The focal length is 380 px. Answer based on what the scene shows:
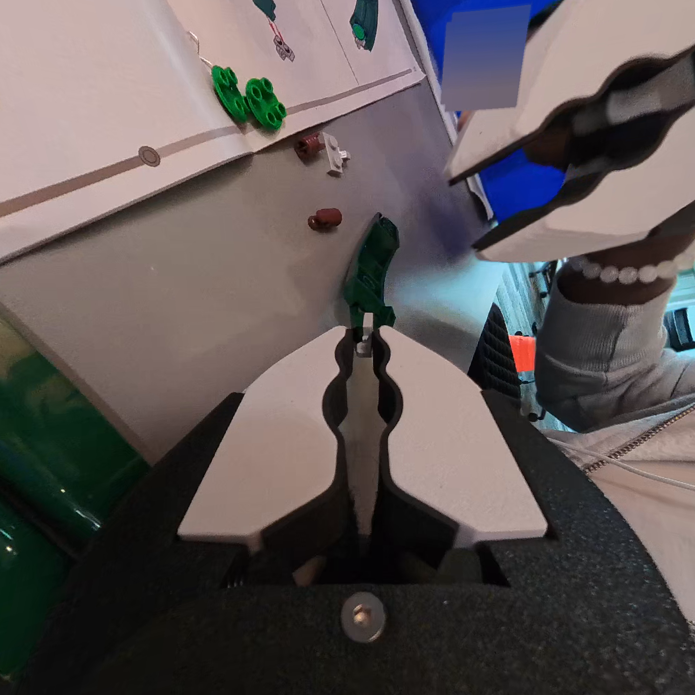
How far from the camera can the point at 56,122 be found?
0.290ft

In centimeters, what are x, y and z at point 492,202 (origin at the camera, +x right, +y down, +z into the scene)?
(12.5, -12.3, 31.9)

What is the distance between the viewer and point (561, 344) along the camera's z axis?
0.287 meters

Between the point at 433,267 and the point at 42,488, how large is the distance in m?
0.216

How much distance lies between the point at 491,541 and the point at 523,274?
3.663 meters

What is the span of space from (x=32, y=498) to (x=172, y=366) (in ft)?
0.133

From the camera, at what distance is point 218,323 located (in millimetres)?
114

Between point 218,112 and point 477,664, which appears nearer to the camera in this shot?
point 477,664

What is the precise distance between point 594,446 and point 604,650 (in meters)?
0.210

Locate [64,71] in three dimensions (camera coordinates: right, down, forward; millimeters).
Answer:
(-65, -63, 91)

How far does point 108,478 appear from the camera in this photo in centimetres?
7.7

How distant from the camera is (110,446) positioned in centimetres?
7.9

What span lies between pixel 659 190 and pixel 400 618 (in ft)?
0.465

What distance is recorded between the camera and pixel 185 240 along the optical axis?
0.110 metres

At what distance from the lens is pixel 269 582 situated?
2.22 inches

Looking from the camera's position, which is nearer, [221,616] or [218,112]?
[221,616]

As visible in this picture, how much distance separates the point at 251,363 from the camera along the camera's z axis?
0.121 meters

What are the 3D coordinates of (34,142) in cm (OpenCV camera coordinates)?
(-6.7, -4.4, 8.5)

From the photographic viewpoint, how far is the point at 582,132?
150 mm

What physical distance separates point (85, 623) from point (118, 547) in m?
0.011
